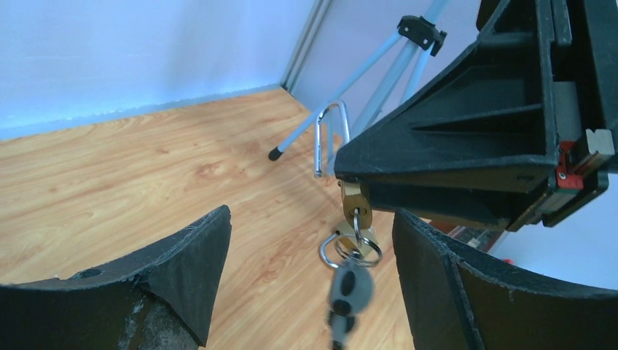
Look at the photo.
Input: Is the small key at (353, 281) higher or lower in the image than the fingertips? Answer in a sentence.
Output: In the image, the small key at (353, 281) appears lower than the fingertips.
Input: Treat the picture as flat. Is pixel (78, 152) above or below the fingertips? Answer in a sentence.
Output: In the picture, pixel (78, 152) is above the fingertips.
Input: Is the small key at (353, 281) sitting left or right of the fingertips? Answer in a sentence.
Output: I'm going with right.
